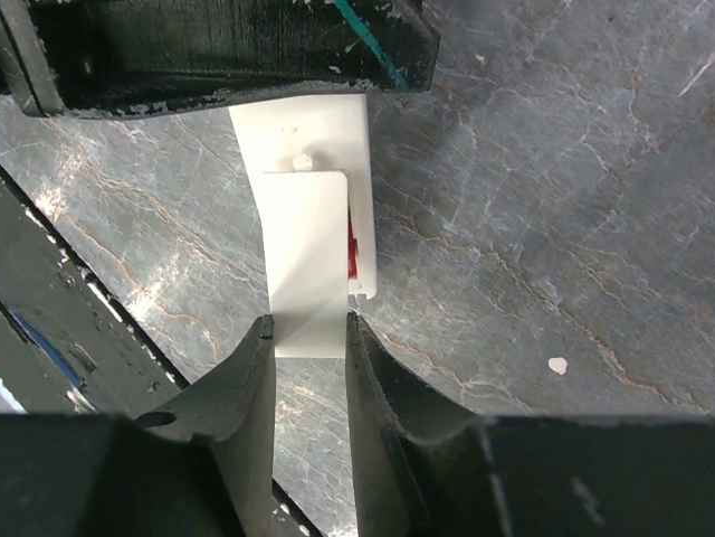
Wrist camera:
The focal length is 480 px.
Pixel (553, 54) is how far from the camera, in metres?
Depth: 0.155 m.
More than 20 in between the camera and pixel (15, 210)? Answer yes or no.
No.
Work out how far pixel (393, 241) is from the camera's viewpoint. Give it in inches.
That's 7.4 in.
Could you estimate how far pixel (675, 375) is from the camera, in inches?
About 6.9 in.
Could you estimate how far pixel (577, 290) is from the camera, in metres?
Roughly 0.175 m.
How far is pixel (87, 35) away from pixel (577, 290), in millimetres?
Straight line: 164 mm.
